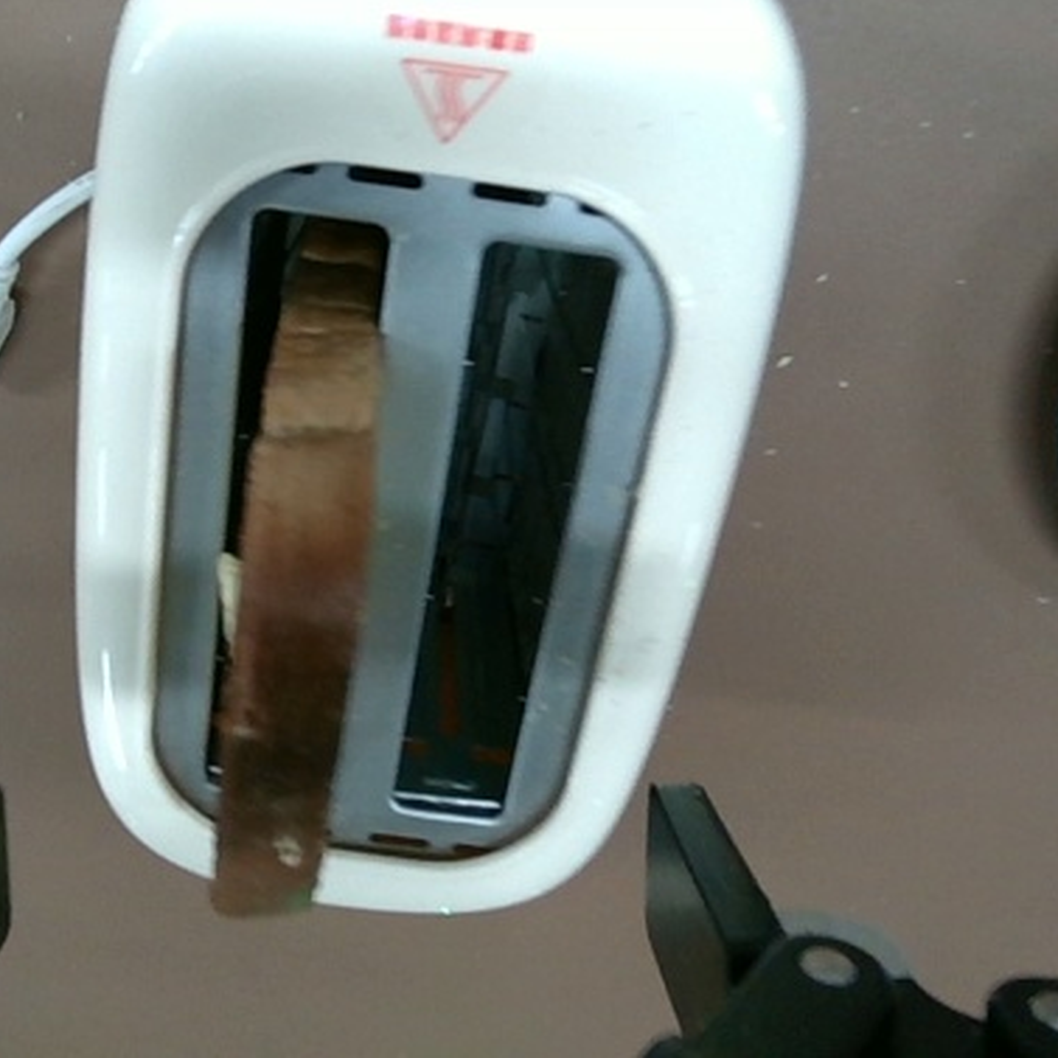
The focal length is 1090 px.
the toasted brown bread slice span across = 2 centimetres
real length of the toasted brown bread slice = 12 centimetres
